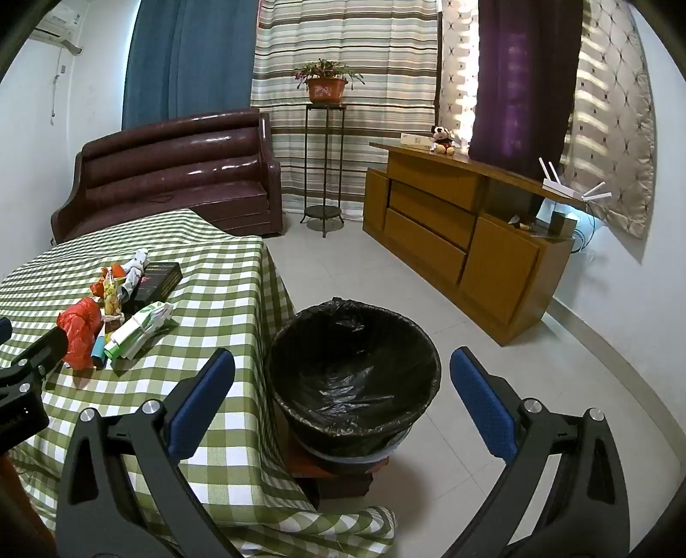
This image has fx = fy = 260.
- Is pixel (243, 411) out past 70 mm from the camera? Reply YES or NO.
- YES
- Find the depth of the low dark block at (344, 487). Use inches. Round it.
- 17 in
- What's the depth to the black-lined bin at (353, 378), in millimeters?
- 397 mm
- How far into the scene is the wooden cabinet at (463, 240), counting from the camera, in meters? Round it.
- 1.10 m
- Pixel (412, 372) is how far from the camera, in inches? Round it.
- 13 in
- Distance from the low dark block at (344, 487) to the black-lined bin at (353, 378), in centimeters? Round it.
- 29 cm
